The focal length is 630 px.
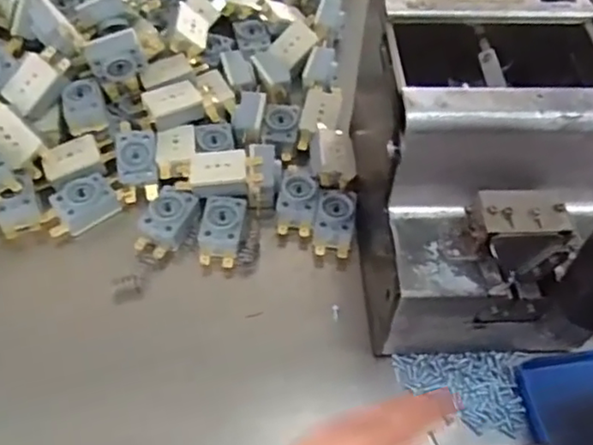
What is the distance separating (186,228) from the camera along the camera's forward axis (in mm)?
420

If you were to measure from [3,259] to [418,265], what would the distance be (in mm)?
278

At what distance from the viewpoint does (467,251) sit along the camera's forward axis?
0.328 m

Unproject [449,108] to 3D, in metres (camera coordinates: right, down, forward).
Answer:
(0.073, -0.054, 0.297)

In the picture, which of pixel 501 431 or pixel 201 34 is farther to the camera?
pixel 201 34

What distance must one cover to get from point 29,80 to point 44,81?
0.034 ft

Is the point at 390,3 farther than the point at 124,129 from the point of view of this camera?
No

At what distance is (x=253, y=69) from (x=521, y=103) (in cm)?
24.1

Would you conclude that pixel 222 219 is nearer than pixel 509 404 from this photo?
No

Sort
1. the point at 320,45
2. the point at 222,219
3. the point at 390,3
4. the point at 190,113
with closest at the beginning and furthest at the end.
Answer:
the point at 390,3, the point at 222,219, the point at 190,113, the point at 320,45

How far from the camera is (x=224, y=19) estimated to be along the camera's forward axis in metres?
0.536

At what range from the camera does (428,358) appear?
14.82 inches

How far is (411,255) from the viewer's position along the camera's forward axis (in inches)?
12.84

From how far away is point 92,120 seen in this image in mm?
436

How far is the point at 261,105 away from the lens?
46.5 centimetres

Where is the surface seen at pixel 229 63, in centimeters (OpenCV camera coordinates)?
(-5.2, -12.5, 48.9)

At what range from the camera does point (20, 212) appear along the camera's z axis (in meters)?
0.416

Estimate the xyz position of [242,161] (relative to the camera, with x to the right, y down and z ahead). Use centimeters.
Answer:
(-3.7, -4.1, 42.5)

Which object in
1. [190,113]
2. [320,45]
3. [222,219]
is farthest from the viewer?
[320,45]

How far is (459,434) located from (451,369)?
0.126ft

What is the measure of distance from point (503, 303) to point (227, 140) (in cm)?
22.6

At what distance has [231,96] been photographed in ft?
1.553

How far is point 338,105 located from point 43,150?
0.704 feet
